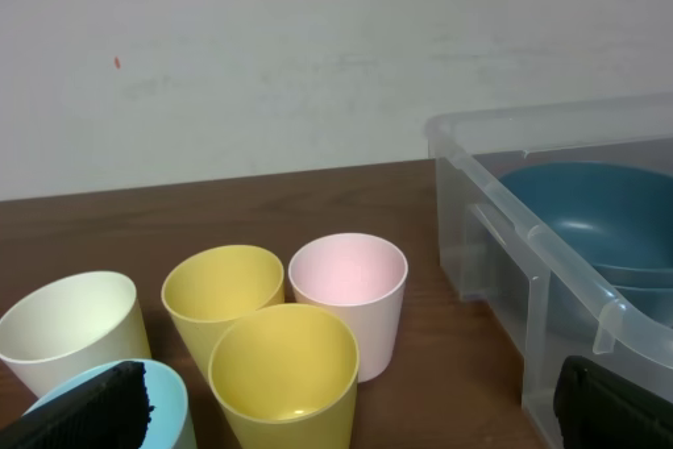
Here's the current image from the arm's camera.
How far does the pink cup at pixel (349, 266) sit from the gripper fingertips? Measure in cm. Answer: 21.9 cm
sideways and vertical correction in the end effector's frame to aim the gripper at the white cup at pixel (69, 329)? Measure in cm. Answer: 18.2 cm left, then 11.2 cm down
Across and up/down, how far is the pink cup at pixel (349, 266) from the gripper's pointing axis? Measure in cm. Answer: 0.5 cm right, then 9.0 cm down
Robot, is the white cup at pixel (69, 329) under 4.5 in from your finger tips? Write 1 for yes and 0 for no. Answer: 0
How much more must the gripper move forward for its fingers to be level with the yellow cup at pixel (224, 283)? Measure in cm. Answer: 19.3 cm
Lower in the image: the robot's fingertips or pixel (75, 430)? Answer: pixel (75, 430)
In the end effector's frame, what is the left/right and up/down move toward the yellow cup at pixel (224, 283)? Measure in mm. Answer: 86 mm left, then 101 mm down
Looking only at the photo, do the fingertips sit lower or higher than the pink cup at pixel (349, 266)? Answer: lower
